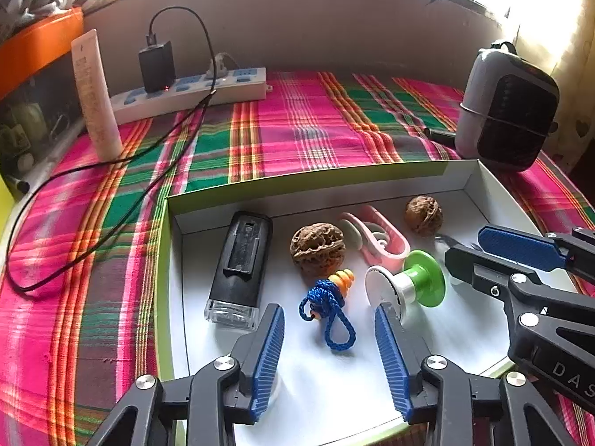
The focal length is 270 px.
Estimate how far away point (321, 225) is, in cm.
14.6
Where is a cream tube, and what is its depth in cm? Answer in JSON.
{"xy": [106, 136], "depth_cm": 19.5}
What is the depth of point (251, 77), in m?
0.297
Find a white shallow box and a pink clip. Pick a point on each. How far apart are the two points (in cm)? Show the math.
White shallow box: at (332, 406), depth ≈ 11.3 cm
Pink clip: at (391, 254), depth ≈ 15.0 cm
Offset across the image ≈ 7.9 cm
Depth offset = 15.0 - 11.3 = 3.7 cm
Straight-line distance = sqrt(offset across the image^2 + depth offset^2) = sqrt(7.9^2 + 3.7^2) = 8.7 cm
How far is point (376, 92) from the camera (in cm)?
36.3
